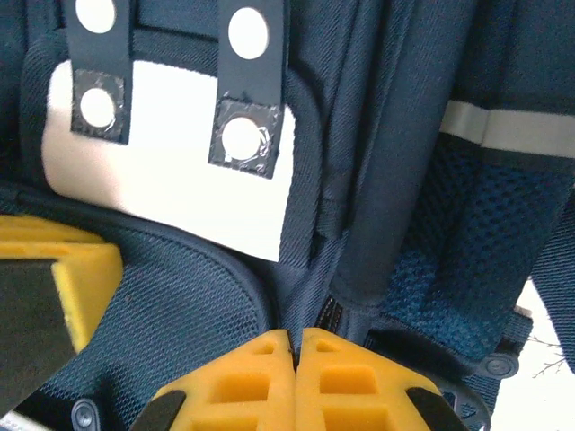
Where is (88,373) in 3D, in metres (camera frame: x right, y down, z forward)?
(-0.089, 0.070, 0.154)

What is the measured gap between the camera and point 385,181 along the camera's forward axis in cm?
10.3

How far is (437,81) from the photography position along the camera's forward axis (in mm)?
96

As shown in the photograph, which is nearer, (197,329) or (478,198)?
(478,198)

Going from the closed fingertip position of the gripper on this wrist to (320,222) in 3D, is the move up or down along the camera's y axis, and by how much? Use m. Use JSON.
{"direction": "up", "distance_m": 0.033}

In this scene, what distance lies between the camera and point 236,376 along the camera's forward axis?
0.233 feet

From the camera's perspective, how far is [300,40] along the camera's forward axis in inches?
4.33

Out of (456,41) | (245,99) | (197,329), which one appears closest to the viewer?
(456,41)

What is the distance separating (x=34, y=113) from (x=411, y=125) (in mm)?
141

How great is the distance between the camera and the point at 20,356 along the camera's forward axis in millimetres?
104

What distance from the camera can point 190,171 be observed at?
12.7cm

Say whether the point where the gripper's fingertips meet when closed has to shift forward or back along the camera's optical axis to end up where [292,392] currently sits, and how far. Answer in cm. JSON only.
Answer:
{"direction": "back", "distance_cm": 3.1}

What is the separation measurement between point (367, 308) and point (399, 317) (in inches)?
0.67

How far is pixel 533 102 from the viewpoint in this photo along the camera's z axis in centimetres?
9.3

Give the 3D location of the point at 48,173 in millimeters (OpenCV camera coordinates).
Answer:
(-100, -17, 144)

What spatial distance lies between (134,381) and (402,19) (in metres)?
0.169

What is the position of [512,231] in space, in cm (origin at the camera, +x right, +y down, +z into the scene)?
(6.4, 0.5, 10.0)

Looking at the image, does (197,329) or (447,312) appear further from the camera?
(197,329)

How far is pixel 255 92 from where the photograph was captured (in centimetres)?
11.4

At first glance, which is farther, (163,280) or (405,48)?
(163,280)

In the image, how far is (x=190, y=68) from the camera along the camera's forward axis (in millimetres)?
120

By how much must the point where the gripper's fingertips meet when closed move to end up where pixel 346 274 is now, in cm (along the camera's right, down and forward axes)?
(1.7, -1.7, 1.8)

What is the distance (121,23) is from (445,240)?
0.130 meters

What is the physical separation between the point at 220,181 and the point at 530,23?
102 mm

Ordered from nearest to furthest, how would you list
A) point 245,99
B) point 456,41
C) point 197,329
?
point 456,41, point 245,99, point 197,329

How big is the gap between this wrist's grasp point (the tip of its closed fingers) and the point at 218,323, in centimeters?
5.0

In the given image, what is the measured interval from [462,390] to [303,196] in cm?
8.5
